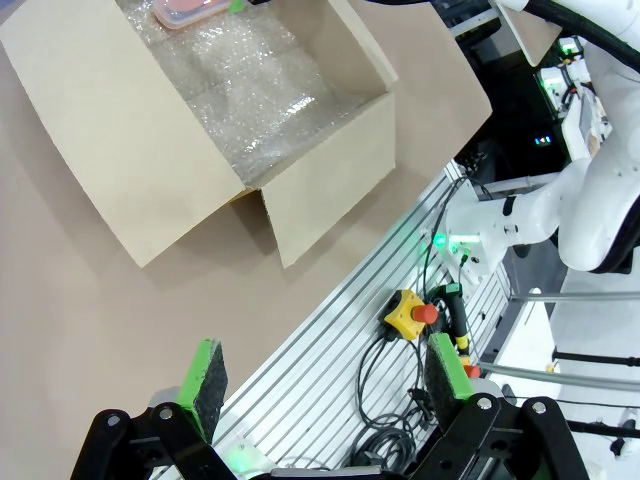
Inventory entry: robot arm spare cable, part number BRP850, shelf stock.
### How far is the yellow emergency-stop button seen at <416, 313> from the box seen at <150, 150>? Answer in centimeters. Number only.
56.2

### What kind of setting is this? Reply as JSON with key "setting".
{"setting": "robotics lab or workshop"}

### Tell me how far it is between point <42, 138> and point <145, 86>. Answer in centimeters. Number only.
14.7

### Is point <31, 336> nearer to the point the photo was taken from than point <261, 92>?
Yes

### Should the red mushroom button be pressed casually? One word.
No

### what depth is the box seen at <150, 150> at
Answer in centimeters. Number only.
30.5

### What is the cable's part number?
The cable's part number is BRP850.

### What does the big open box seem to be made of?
Brown cardboard

